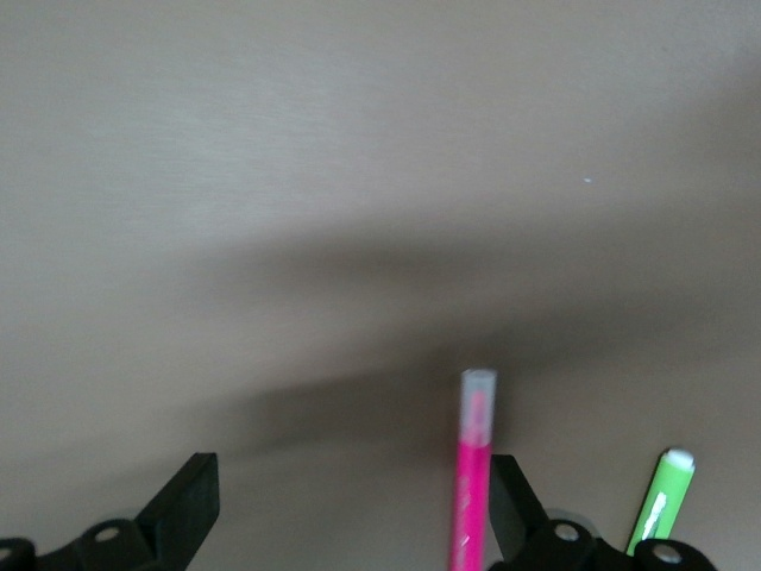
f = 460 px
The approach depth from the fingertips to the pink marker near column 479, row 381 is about 5.7 cm.
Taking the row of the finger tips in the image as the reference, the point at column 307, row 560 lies below it.
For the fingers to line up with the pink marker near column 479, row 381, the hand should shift 5.6 cm to the right.
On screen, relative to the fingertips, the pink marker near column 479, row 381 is higher.
